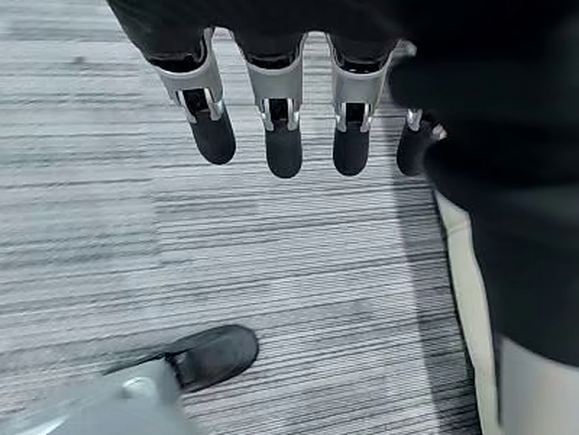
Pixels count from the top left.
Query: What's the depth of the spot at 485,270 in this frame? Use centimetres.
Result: 7.2 centimetres
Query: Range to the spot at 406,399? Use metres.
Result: 0.592 metres
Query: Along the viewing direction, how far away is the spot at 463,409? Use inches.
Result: 23.8 inches
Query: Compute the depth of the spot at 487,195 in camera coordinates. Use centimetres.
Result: 6.3 centimetres
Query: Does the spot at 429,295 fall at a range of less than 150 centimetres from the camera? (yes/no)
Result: yes
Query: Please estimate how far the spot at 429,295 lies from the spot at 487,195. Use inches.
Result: 24.3 inches
